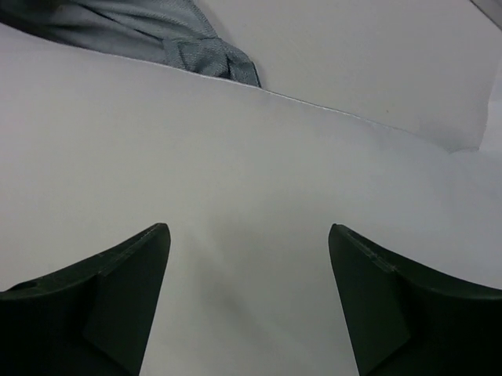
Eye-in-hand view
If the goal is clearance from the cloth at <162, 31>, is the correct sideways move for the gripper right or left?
right
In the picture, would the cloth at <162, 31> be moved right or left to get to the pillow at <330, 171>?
right
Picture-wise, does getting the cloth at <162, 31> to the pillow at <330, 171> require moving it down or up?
down
